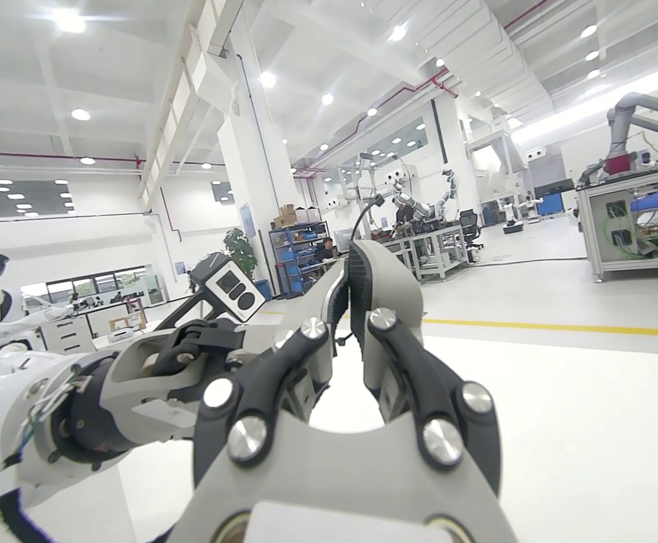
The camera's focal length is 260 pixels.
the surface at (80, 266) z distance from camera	617.5 centimeters
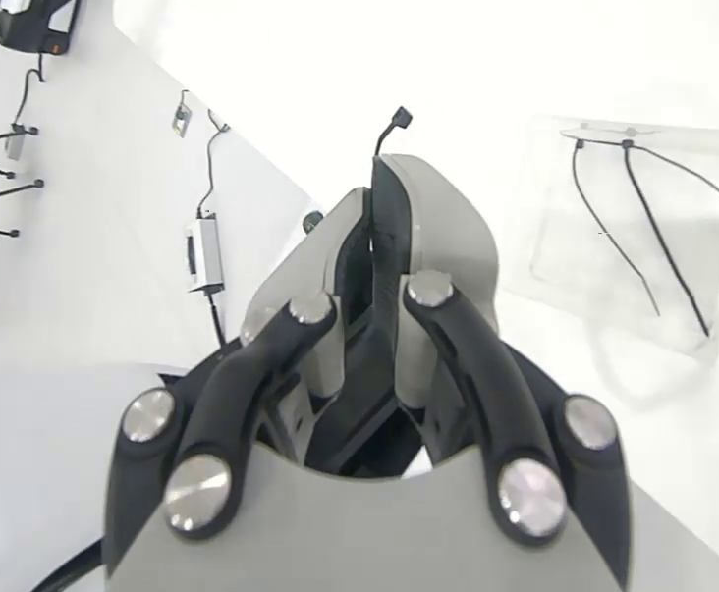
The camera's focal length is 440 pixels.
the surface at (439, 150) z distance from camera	28.4 centimeters
